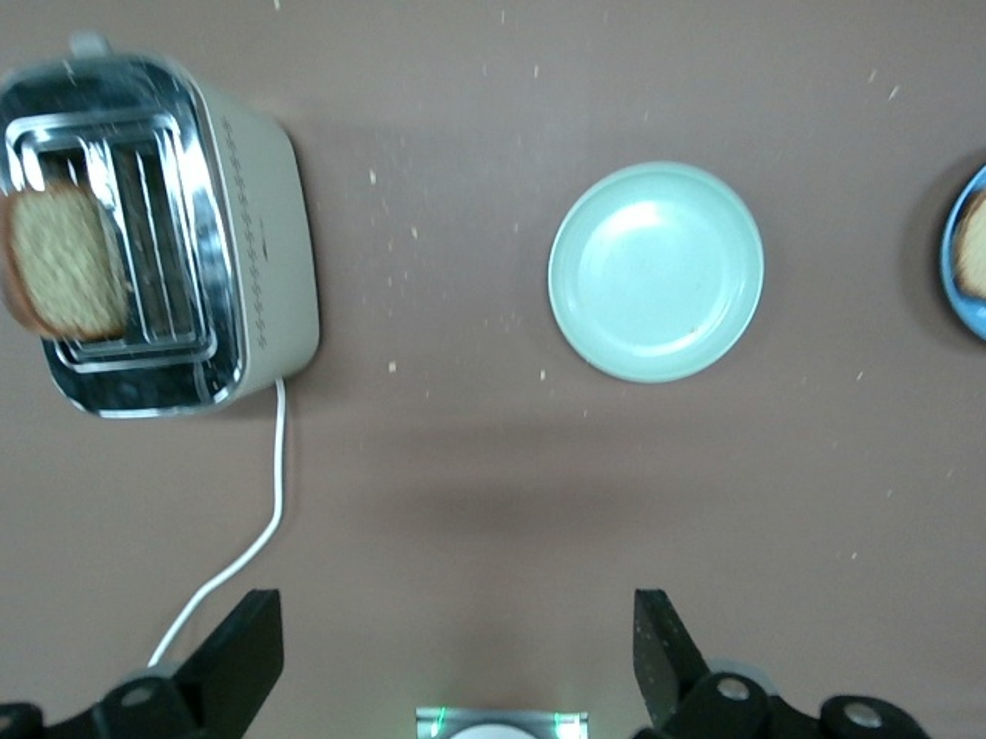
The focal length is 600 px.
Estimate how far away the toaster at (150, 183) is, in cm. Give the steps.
Real size ≈ 24.4 cm
Edges: (116, 54), (209, 407)
Size in the image = √((209 − 116)² + (407 − 54)²) = 365 px
Distance = focal length × real size ÷ size in the image = 600 × 24.4 ÷ 365 = 40.1 cm
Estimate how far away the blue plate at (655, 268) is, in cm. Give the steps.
Real size ≈ 20.1 cm
Edges: (656, 163), (656, 381)
Size in the image = 381 − 163 = 218 px
Distance = focal length × real size ÷ size in the image = 600 × 20.1 ÷ 218 = 55.3 cm
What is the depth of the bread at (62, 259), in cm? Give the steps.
Real size ≈ 10.5 cm
Edges: (58, 183), (68, 338)
Size in the image = √((68 − 58)² + (338 − 183)²) = 155 px
Distance = focal length × real size ÷ size in the image = 600 × 10.5 ÷ 155 = 40.6 cm
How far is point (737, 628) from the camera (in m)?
0.639
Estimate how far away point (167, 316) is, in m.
0.424
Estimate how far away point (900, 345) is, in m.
0.577
